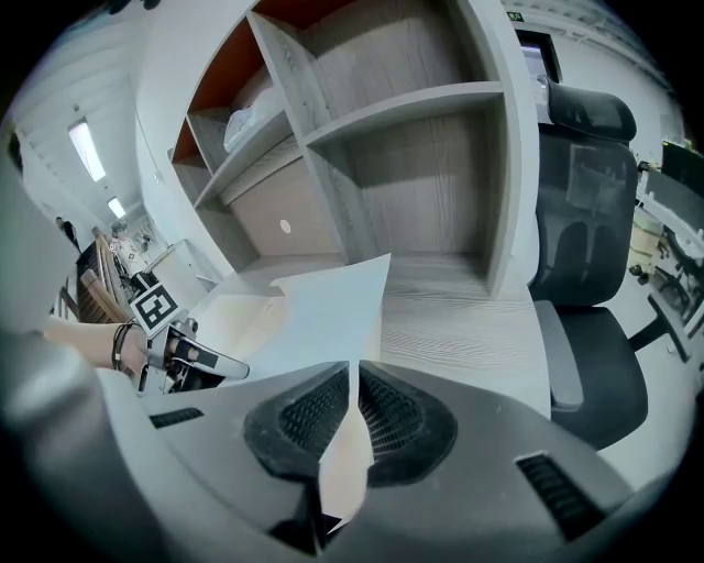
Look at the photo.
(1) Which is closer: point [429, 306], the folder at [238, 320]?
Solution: I'd say point [429, 306].
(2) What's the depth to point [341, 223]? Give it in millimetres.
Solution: Point [341, 223] sits about 280 mm away.
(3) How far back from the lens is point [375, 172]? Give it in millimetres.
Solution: 293 mm, roughly.
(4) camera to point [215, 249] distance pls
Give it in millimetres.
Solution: About 1058 mm from the camera.
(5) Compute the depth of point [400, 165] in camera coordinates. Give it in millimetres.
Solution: Point [400, 165] sits about 266 mm away.
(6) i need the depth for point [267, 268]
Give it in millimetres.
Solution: Roughly 581 mm.
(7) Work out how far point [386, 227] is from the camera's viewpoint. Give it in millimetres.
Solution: 369 mm from the camera.
